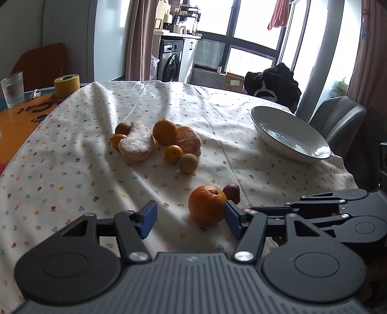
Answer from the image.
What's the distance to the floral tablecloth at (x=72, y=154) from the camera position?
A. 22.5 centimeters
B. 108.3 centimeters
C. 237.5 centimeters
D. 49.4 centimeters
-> A
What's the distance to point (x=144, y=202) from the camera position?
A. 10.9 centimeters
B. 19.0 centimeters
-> B
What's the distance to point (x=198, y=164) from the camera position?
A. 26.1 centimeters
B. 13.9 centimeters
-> A
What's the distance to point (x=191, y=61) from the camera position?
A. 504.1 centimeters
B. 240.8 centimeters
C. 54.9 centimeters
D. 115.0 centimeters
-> B
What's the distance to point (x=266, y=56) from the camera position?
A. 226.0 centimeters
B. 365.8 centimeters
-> A
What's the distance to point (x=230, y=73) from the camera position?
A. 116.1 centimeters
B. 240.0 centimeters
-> B
